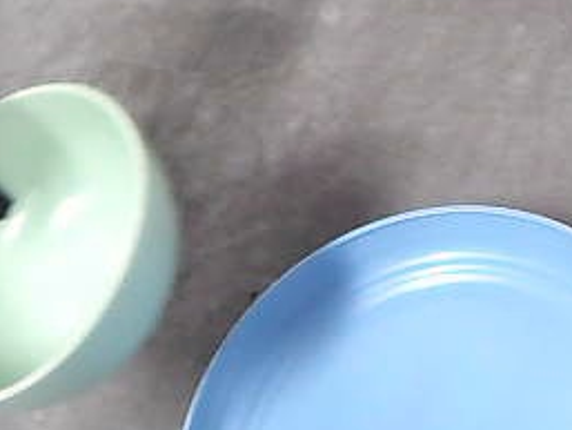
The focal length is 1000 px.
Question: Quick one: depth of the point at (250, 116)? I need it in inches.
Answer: 20.7 inches

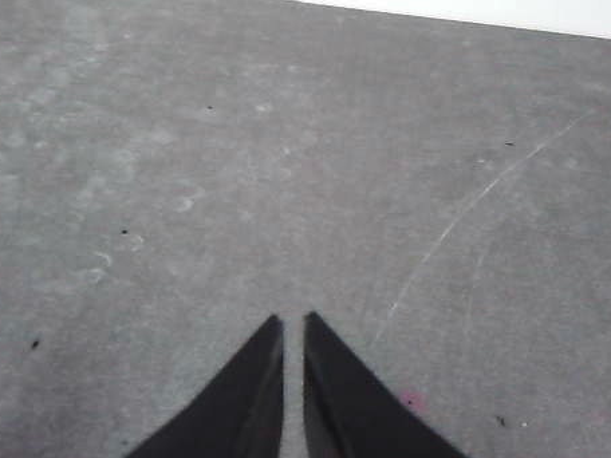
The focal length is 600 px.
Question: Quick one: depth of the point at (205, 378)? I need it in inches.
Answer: 10.0 inches

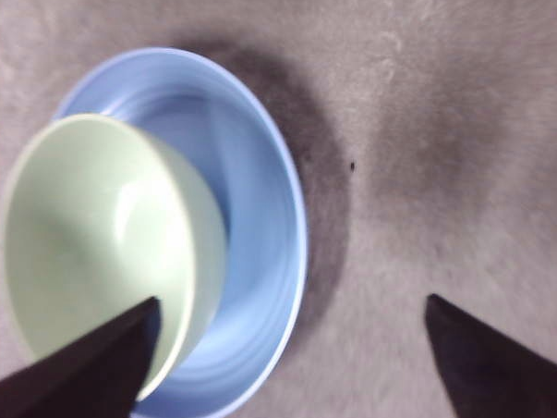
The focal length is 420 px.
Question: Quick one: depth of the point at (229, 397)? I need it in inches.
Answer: 8.2 inches

